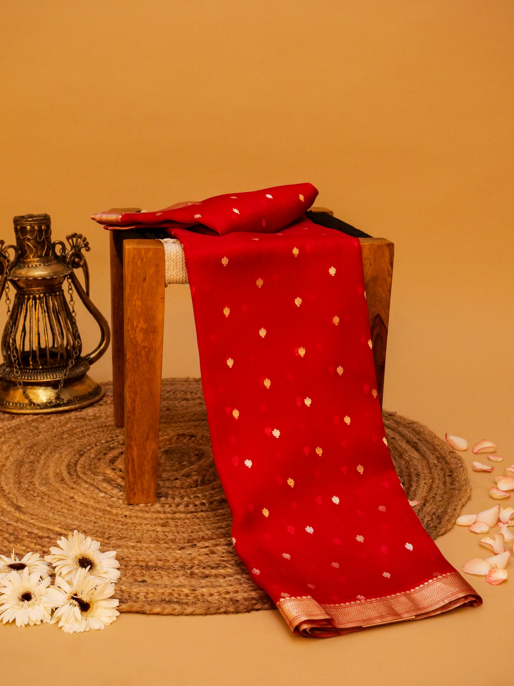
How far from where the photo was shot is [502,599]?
52.2 inches

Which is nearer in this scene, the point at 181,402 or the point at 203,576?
the point at 203,576

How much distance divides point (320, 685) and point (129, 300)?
738mm

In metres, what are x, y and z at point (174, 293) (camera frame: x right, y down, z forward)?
(-0.31, -0.19, 2.99)

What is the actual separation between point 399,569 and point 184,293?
179cm

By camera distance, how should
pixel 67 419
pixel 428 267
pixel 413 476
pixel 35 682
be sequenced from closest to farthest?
pixel 35 682, pixel 413 476, pixel 67 419, pixel 428 267

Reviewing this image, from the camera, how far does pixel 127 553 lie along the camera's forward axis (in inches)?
56.0

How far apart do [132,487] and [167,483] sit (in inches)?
4.8

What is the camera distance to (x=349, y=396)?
156 cm

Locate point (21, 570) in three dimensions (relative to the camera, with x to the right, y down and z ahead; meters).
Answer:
(-0.39, 0.38, 1.32)

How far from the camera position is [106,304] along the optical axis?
282 centimetres

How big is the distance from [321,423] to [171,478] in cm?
39

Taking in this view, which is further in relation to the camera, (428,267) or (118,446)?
(428,267)

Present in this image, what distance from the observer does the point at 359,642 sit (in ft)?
4.00

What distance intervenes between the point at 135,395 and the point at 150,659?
1.69 ft

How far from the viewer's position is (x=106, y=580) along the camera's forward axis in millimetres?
1307

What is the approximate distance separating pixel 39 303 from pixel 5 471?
20.8 inches

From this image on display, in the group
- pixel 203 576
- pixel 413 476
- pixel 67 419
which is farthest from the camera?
pixel 67 419

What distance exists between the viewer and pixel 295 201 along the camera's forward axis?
5.49 feet

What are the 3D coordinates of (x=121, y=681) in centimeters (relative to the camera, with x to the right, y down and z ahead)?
(-19, 48, 113)

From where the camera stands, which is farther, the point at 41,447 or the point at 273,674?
the point at 41,447

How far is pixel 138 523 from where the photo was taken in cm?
153

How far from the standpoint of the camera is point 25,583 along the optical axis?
4.18 feet
